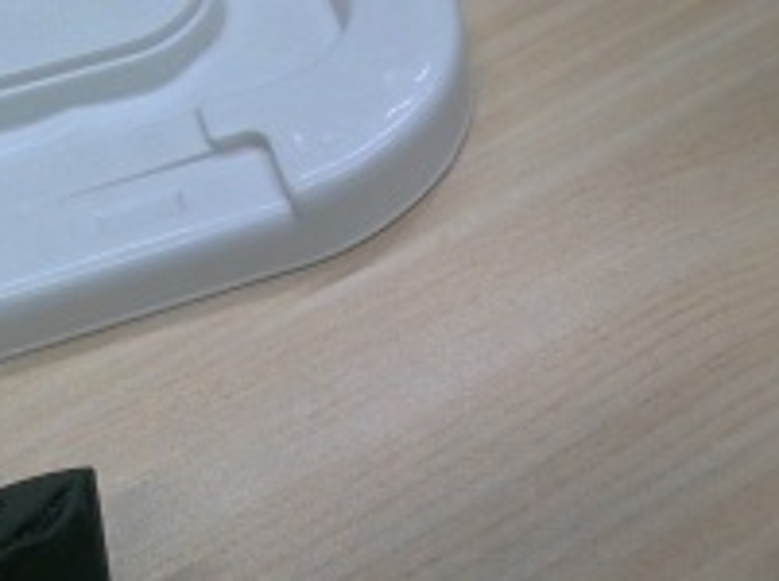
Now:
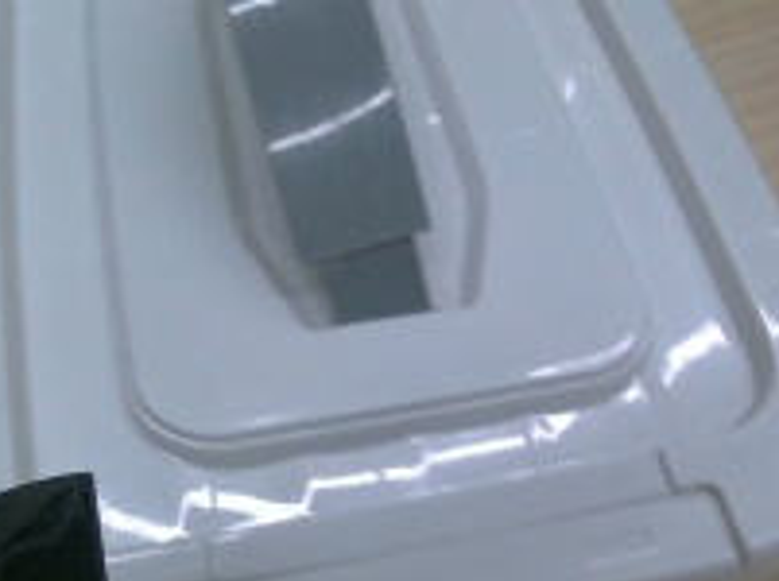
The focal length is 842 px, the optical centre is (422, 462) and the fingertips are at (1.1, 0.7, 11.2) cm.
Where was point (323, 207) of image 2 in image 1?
out of view
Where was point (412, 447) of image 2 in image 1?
out of view
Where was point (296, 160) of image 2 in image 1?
out of view
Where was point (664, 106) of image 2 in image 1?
out of view
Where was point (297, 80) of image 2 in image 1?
out of view
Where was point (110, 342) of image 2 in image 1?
out of view
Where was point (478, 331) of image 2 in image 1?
[0, 21]
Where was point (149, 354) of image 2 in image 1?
out of view
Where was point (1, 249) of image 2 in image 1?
out of view
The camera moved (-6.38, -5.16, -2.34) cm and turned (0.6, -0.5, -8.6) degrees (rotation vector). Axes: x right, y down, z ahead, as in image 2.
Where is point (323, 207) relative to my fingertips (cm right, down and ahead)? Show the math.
Same point in image 1: out of view, so can't triangulate
Depth ≈ 14.1 cm
Right of the camera = (x - centre x) * depth / focal length = (323 - 422) * 14.1 / 842 = -1.7 cm
Down from the camera = (y - centre y) * depth / focal length = (207 - 462) * 14.1 / 842 = -4.3 cm
From the fingertips = (right, down, depth) - fingertips = (-1.7, -4.3, 14.1) - (1.1, 0.7, 11.2) = (-2.8, -5.0, 2.9) cm
If I closed now, would that point be between the fingertips? no
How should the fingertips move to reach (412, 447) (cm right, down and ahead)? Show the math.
Same point in image 1: out of view, so can't triangulate
Depth ≈ 14.6 cm
Right of the camera = (x - centre x) * depth / focal length = (412 - 422) * 14.6 / 842 = -0.2 cm
Down from the camera = (y - centre y) * depth / focal length = (447 - 462) * 14.6 / 842 = -0.3 cm
From the fingertips = (right, down, depth) - fingertips = (-0.2, -0.3, 14.6) - (1.1, 0.7, 11.2) = (-1.3, -1.0, 3.4) cm
If I closed now, would that point be between the fingertips? no
